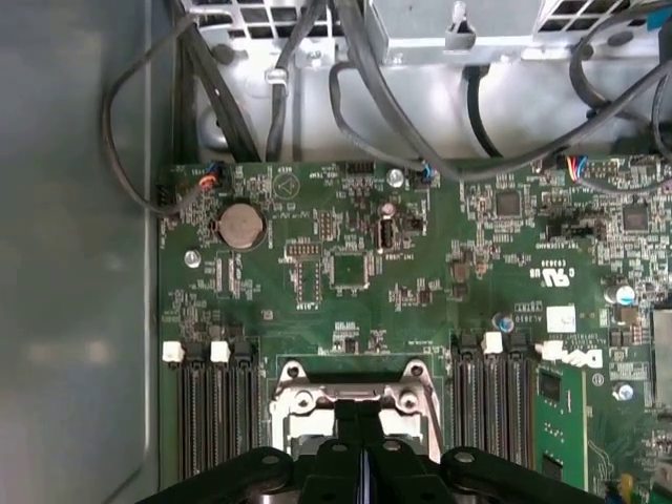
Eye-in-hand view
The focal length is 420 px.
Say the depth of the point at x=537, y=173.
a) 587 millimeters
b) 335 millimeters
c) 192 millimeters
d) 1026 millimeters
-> c) 192 millimeters
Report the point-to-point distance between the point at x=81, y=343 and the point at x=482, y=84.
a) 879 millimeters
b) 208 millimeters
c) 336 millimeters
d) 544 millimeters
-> b) 208 millimeters
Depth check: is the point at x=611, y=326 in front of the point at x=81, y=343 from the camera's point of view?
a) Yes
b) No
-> b) No
